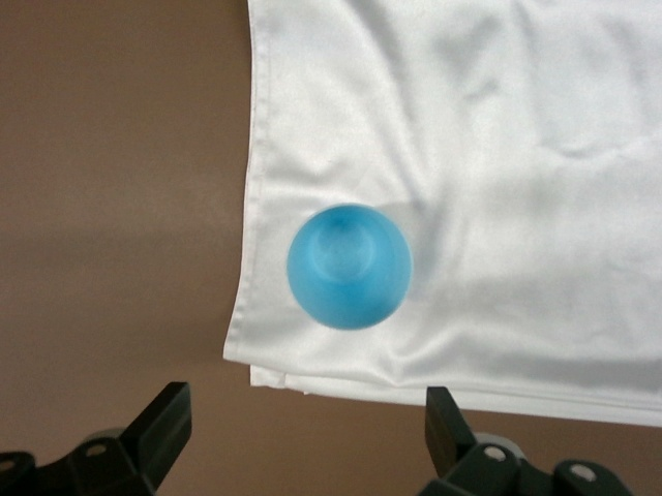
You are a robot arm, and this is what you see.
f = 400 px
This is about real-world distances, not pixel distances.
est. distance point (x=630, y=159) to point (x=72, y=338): 18.7 inches
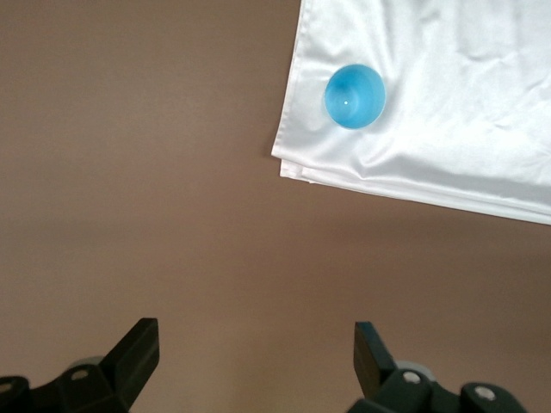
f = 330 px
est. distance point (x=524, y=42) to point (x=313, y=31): 11.3 inches
